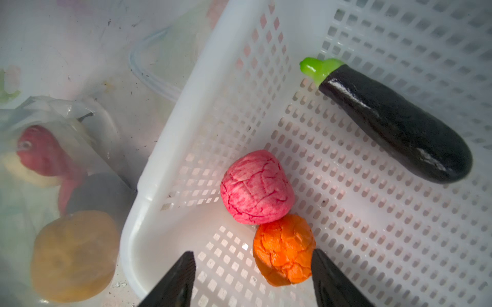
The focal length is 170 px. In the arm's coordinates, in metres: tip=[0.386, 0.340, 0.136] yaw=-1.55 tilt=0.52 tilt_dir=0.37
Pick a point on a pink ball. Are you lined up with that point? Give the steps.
Pink ball: pixel (257, 191)
Spot straight below the gripper: (261, 223)
Error right in the image ~ -0.002 m
Error up in the image ~ 0.027 m
Image right, in the arm's axes = (cos(yaw), sin(yaw)) = (cos(-1.55), sin(-1.55)) = (0.021, -1.000)
Image up, in the arm's axes = (-sin(yaw), cos(yaw)) = (1.000, 0.021)
Move = error right * image right + error up * image up = -0.002 * (0.021, -1.000) + 0.027 * (1.000, 0.021) = (0.027, 0.003) m
New position = tip + move = (0.386, 0.340) + (0.027, 0.003) = (0.413, 0.343) m
Length of the move = sqrt(0.027**2 + 0.003**2) = 0.027 m
Lined up (within 0.02 m)? 0.027 >= 0.02, so no
